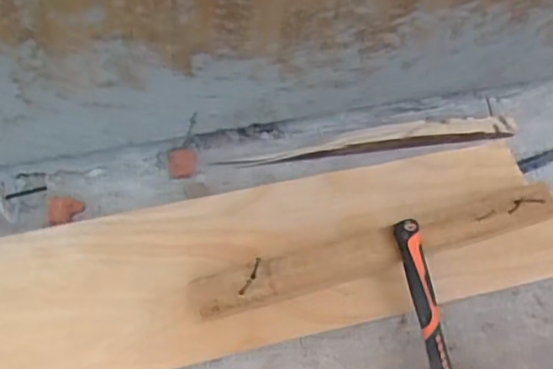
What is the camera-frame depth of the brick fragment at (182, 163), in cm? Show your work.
Edges: (182, 148), (182, 178)
Actual size parallel to the image plane ≈ 5.2 cm
Size in the image = 178 − 148 = 30 px
Focal length ≈ 580 px
Distance = focal length × actual size / size in the image = 580 × 5.2 / 30 = 100.5 cm
